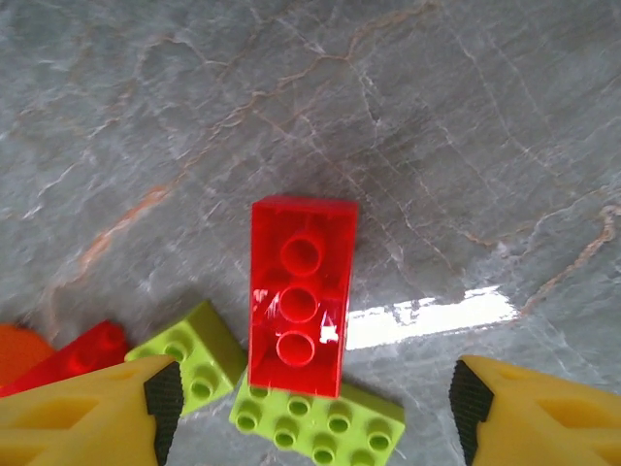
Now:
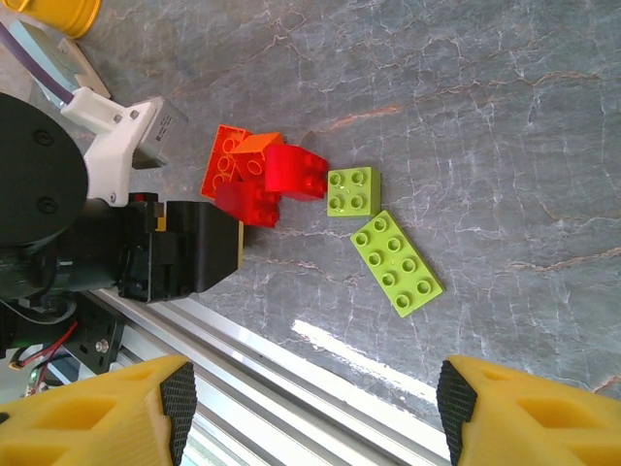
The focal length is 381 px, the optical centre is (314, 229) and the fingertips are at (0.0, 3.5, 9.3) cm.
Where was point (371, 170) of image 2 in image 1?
[189, 323]
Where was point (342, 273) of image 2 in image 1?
[251, 456]
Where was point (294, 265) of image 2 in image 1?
out of view
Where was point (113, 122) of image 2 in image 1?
out of view
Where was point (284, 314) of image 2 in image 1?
out of view
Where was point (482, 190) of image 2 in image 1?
[370, 254]
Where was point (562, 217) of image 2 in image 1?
[499, 239]
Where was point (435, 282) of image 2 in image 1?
[388, 421]
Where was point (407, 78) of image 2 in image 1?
[145, 134]
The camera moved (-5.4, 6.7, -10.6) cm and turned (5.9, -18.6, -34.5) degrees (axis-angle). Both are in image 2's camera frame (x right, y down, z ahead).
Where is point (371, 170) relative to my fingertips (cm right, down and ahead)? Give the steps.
Same point in image 1: (189, 323)
Lens distortion: small
Corrected for the turn = (189, 323) rotated by (-5.9, 18.6, 34.5) degrees = (268, 307)
Disparity in y = 307 − 170 = 137 px
Pixels from centre = 307 − 229 = 78 px
Depth = (focal length × move down − pixels from centre × move ahead) / disparity = (381 × 6.7 − 78 × (-10.6)) / 137 = (2552.7 − (-826.8)) / 137 = 3379.5 / 137 = 24.7 cm
Right of the camera = (x − centre x) × depth / focal length = (371 − 314) × 24.7 / 381 = 3.7 cm
Down from the camera = (y − centre y) × depth / focal length = (170 − 229) × 24.7 / 381 = -3.8 cm
From the fingertips = (right, down, depth) − fingertips = (3.7, -3.8, 24.7) − (0.0, 3.5, 9.3) = (3.7, -7.3, 15.4) cm
Is that point where the fingertips would close? no
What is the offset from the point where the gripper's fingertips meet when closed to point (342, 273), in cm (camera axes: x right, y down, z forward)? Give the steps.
Same point in image 1: (251, 456)
Lens distortion: small
Corrected for the turn = (251, 456) rotated by (-5.9, 18.6, 34.5) degrees = (238, 454)
Disparity in y = 454 − 273 = 181 px
Pixels from centre = 454 − 229 = 225 px
Depth = (focal length × move down − pixels from centre × move ahead) / disparity = (381 × 6.7 − 225 × (-10.6)) / 181 = (2552.7 − (-2385)) / 181 = 4937.7 / 181 = 27.3 cm
Right of the camera = (x − centre x) × depth / focal length = (342 − 314) × 27.3 / 381 = 2.0 cm
Down from the camera = (y − centre y) × depth / focal length = (273 − 229) × 27.3 / 381 = 3.2 cm
From the fingertips = (right, down, depth) − fingertips = (2.0, 3.2, 27.3) − (0.0, 3.5, 9.3) = (2.0, -0.3, 18.0) cm
Is that point where the fingertips would close? no
